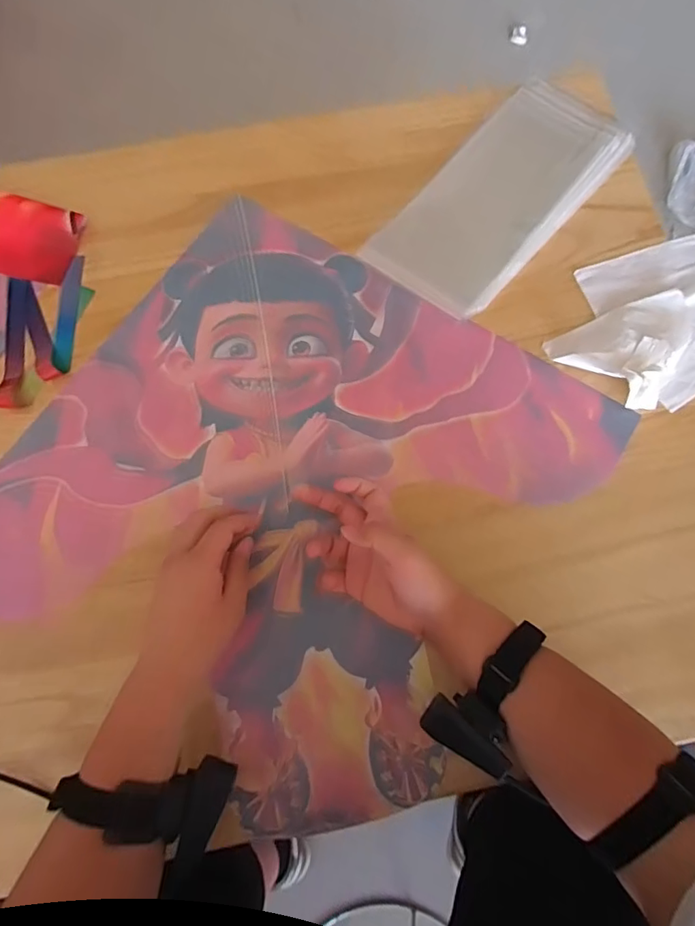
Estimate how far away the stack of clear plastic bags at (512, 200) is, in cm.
63.0
